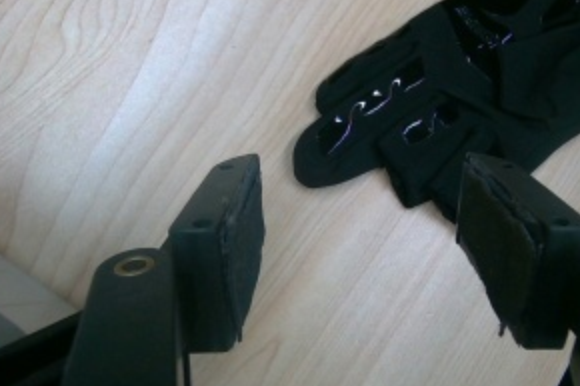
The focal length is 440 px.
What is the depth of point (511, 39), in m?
0.210
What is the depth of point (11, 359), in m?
0.067
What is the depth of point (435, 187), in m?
0.197
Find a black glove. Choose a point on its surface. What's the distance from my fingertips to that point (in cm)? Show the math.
Where the fingertips would meet: at (353, 177), depth ≈ 10.8 cm
Black glove: at (501, 73), depth ≈ 20.6 cm
Forward = object depth - fingertip depth = 20.6 - 10.8 = 9.8 cm
Right of the fingertips ≈ 7.5 cm
Down from the fingertips ≈ -5.4 cm
Distance = √(forward² + right² + down²) = √(9.8² + 7.5² + (-5.4)²) = 13.5 cm
